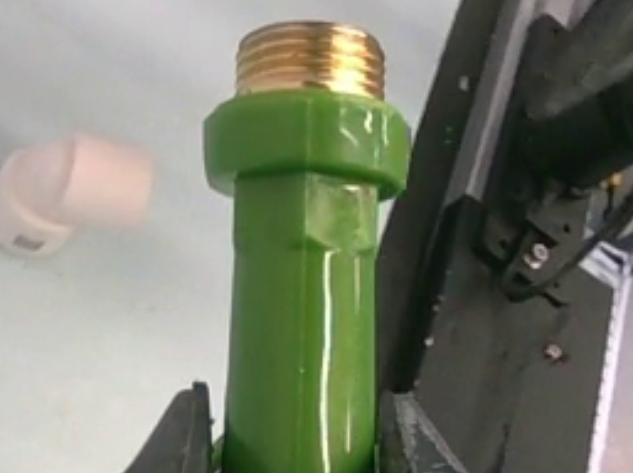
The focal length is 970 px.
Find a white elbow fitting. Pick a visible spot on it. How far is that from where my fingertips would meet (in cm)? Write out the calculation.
Where the fingertips would meet: at (304, 420), depth ~ 14.9 cm
White elbow fitting: at (80, 181), depth ~ 35.3 cm
Forward = object depth - fingertip depth = 35.3 - 14.9 = 20.4 cm
Right of the fingertips ~ -8.5 cm
Down from the fingertips ~ -6.3 cm
Straight-line distance = sqrt(forward**2 + right**2 + down**2) = sqrt(20.4**2 + (-8.5)**2 + (-6.3)**2) = 23.0 cm
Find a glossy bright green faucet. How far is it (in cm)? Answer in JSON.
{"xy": [311, 149], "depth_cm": 12.0}
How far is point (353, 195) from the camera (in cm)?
12.5
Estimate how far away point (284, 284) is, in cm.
12.0
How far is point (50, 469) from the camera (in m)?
0.36
